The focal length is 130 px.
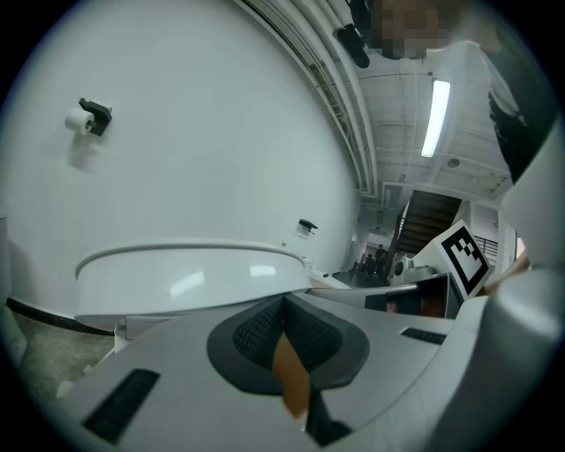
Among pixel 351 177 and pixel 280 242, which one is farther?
pixel 351 177

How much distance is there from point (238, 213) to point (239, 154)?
1.244 feet

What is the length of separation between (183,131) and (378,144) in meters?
2.746

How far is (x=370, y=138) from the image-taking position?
4.753 feet

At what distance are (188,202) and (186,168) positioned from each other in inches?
6.98

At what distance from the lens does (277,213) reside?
3.694 feet

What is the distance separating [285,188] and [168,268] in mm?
1135

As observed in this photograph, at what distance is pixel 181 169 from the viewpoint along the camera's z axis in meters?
0.546

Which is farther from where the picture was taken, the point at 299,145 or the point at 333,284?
the point at 333,284

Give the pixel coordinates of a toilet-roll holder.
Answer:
(100,118)

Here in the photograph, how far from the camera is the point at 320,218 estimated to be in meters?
1.768

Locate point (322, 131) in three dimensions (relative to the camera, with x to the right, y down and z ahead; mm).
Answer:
(520, -1178, 1405)

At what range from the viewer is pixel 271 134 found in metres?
0.893

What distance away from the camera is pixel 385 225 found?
12.085 feet

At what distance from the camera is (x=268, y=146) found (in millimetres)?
901

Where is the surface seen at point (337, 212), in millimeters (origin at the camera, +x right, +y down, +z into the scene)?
(1004, -262, 2232)

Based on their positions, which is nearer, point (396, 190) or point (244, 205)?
point (244, 205)

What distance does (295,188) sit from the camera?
1.231m
